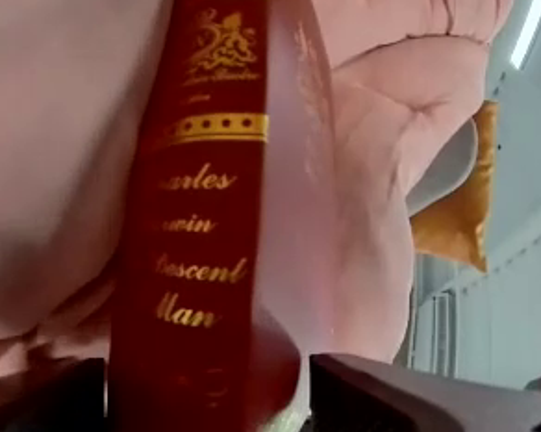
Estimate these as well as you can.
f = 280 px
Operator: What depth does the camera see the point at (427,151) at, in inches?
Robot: 15.9 in
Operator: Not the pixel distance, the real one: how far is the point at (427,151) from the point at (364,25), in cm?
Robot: 20.0 cm
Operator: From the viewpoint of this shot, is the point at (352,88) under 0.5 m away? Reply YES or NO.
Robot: YES
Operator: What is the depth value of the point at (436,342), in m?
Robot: 3.377 m
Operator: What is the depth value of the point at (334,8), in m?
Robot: 0.315 m
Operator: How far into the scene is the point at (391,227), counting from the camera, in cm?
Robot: 27.8 cm
